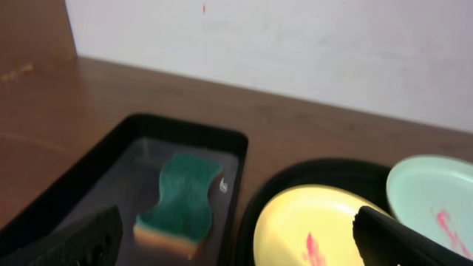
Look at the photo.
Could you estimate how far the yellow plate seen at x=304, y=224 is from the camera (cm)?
~28.0 centimetres
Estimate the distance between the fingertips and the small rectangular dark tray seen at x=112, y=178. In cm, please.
~27.0 centimetres
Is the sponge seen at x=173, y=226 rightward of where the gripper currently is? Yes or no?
no
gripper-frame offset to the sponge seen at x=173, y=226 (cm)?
left by 6.2 centimetres, then down by 11.1 centimetres, then forward by 9.7 centimetres
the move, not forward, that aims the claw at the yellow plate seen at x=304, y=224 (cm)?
right by 7.9 centimetres, then down by 14.8 centimetres
